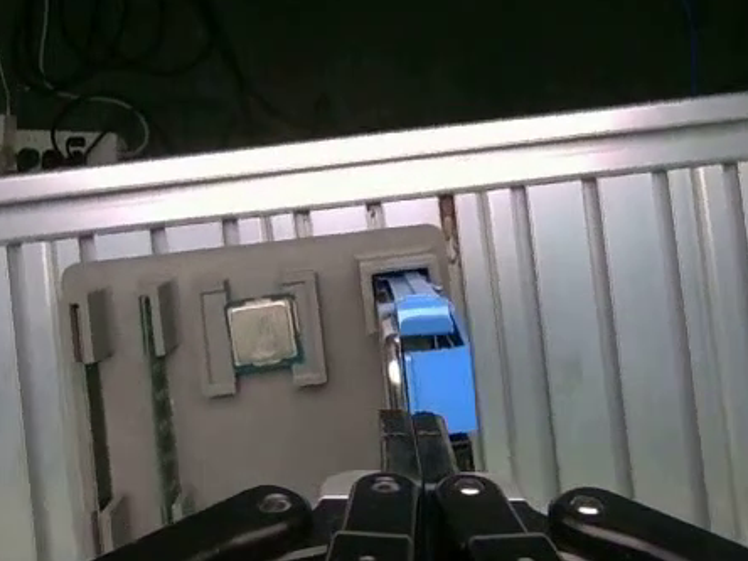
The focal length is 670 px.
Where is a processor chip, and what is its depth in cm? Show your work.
Pixel: (263, 334)
Opposite edges: (258, 299), (269, 368)
Span in pixels = sqrt((269 - 258)^2 + (368 - 299)^2) = 70 px
Physical span: about 3.6 cm
Depth = focal length * physical span / span in pixels = 670 * 3.6 / 70 = 34.5 cm
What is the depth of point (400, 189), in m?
0.367
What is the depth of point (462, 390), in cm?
20.5
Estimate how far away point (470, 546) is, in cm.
9.1
